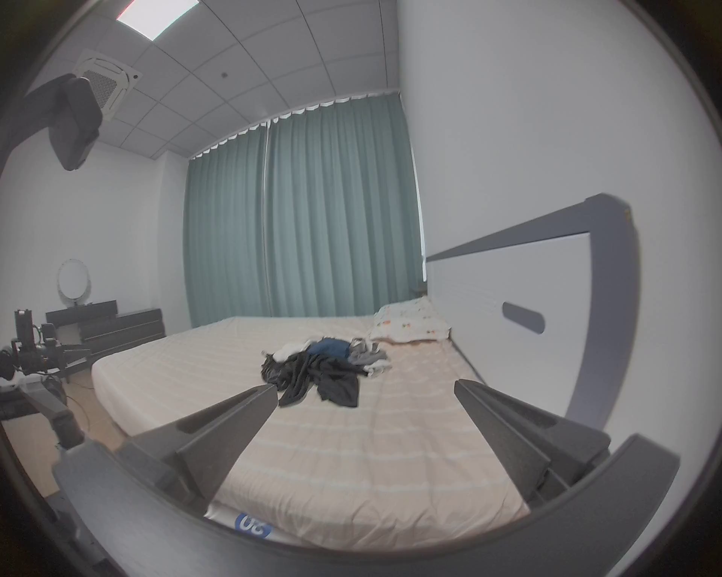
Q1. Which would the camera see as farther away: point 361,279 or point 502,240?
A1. Point 361,279.

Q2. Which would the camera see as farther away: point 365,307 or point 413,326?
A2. Point 365,307.

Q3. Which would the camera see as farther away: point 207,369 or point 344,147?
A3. Point 344,147.

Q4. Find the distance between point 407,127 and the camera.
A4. ~5.5 feet.

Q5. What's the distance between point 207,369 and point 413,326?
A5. ~3.4 feet.

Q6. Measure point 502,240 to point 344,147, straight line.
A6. ~6.8 feet.

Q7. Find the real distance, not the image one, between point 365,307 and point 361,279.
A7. ~1.0 feet.

